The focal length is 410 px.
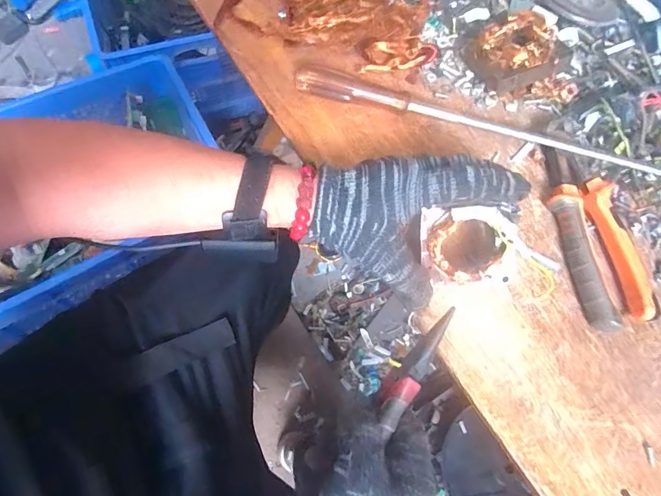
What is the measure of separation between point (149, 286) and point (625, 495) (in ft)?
1.56

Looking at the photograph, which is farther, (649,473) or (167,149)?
(649,473)

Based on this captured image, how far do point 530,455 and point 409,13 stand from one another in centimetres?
40.1

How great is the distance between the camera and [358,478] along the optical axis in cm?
25.0

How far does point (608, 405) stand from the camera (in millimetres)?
344

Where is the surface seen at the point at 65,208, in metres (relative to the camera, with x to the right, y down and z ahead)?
(-0.180, -0.027, 0.265)

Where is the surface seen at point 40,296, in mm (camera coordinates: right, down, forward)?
(-459, 76, 612)

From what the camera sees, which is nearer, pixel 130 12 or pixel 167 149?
pixel 167 149

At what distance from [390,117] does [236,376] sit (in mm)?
335

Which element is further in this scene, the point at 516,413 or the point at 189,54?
the point at 189,54

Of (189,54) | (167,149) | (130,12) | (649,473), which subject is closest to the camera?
(167,149)

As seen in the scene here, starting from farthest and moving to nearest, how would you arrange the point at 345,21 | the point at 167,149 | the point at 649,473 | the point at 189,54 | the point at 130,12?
1. the point at 130,12
2. the point at 189,54
3. the point at 345,21
4. the point at 649,473
5. the point at 167,149

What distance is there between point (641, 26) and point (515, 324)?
371mm

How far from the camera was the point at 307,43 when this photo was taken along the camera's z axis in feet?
1.43

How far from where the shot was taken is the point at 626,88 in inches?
17.48

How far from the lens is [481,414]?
0.34 meters

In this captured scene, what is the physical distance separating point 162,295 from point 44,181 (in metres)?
0.23

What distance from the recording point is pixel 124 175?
0.28 meters

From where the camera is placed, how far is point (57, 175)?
0.26 m

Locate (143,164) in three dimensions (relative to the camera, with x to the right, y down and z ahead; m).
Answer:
(-0.135, -0.060, 0.284)

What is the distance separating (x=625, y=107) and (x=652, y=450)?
32.2cm

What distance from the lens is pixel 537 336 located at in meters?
0.36

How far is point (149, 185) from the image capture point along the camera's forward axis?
28.4 cm
